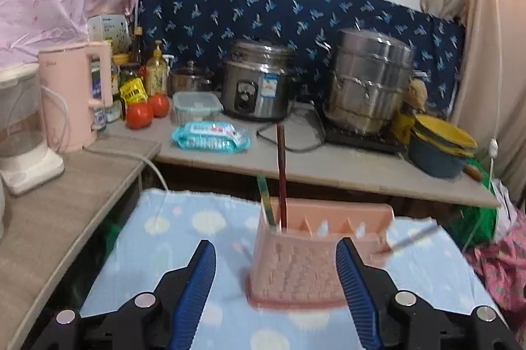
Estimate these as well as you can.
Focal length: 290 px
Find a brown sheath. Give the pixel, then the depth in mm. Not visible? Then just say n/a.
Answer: n/a
Point to a blue dotted blanket, then give the depth in mm. Not visible? Then just say n/a.
Answer: 227,347, 295 mm
Give the pixel coordinates of a steel steamer. Not visible? Then just say n/a.
Answer: 370,77
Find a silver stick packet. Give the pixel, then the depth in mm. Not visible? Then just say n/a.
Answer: n/a
distance camera the pink kettle
[mm]
Not visible? Then just say n/a.
Answer: 494 mm
